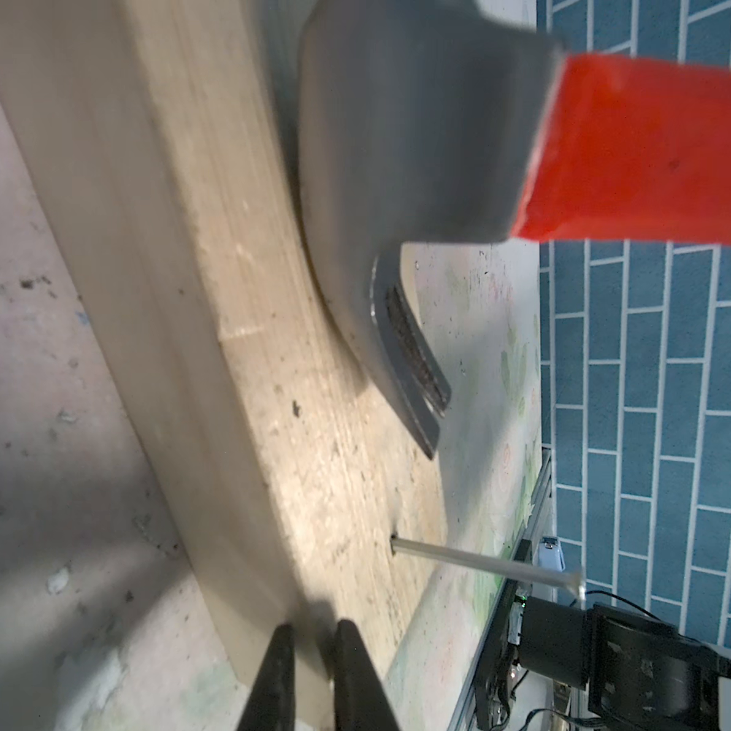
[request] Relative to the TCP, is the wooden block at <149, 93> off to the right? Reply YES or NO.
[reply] NO
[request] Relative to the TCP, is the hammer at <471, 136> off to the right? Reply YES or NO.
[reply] YES
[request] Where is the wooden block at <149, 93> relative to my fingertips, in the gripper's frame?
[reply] left: 2.3 cm / up: 9.7 cm / forward: 0.6 cm
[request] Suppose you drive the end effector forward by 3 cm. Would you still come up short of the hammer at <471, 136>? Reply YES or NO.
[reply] NO
